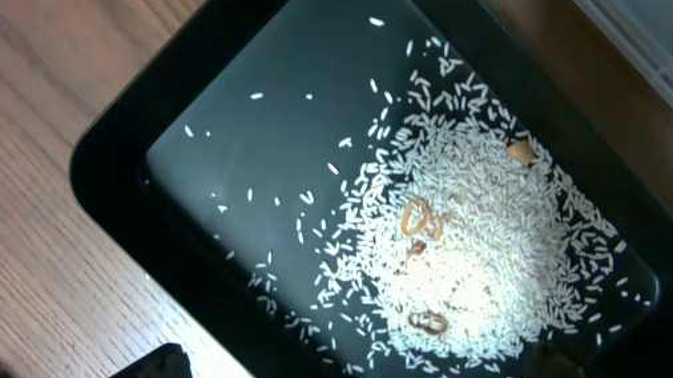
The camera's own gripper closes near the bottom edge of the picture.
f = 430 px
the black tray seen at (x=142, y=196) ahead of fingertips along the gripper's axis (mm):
138
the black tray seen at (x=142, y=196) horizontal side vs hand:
left
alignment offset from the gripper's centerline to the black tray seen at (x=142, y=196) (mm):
left by 112 / down by 21
